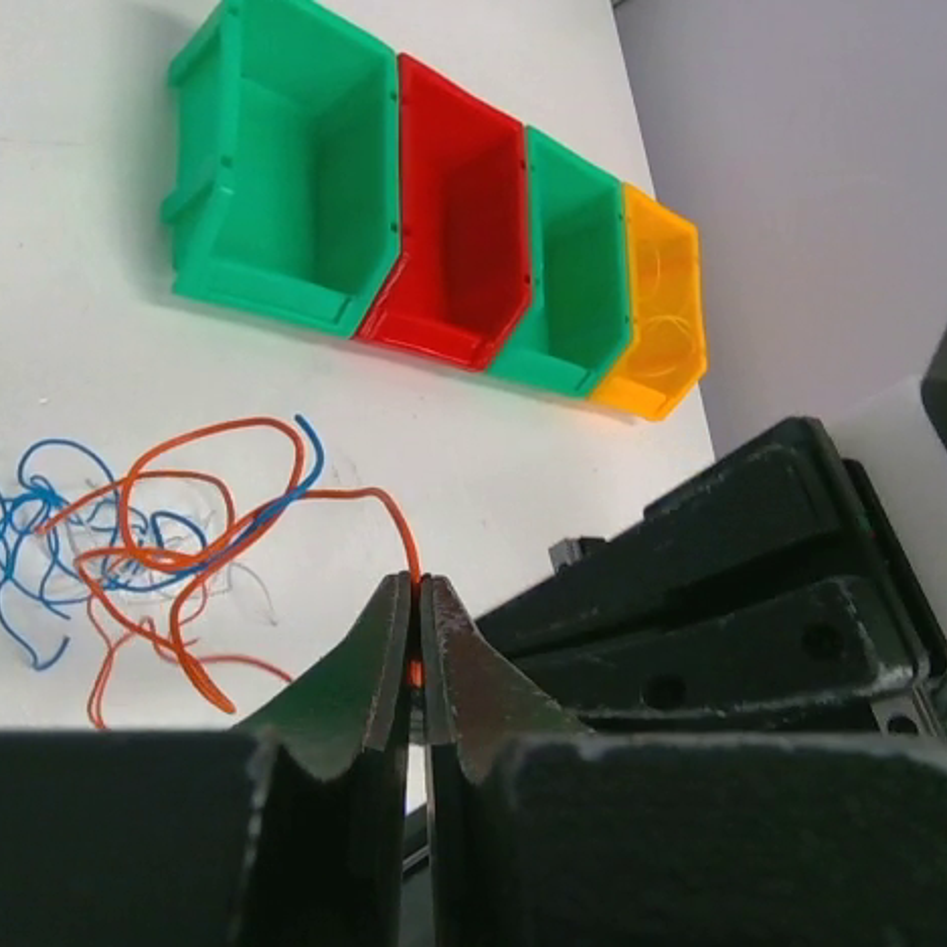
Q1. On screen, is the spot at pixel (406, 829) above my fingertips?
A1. no

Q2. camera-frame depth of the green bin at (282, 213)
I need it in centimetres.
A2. about 51.6 cm

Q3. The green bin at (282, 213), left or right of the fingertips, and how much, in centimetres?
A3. left by 9.1 cm

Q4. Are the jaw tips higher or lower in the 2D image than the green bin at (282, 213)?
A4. lower

